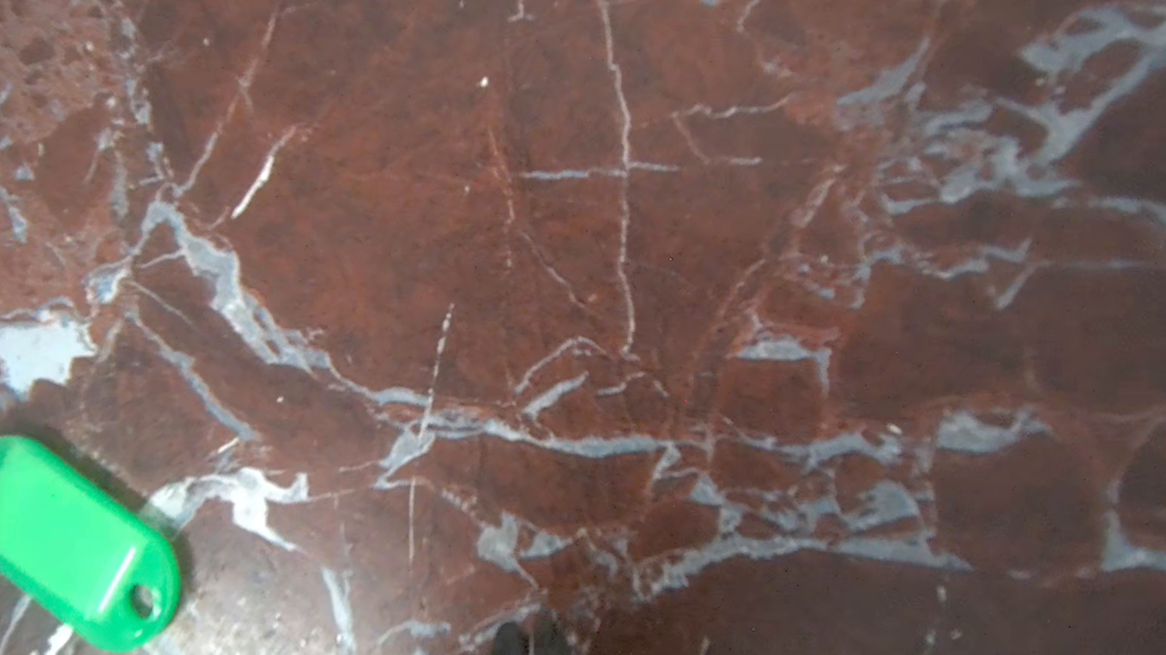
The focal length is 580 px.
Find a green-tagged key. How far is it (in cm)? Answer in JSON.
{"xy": [65, 540], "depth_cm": 10.6}
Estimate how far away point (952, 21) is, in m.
0.107
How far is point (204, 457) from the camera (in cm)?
11.0
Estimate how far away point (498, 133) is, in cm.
11.1
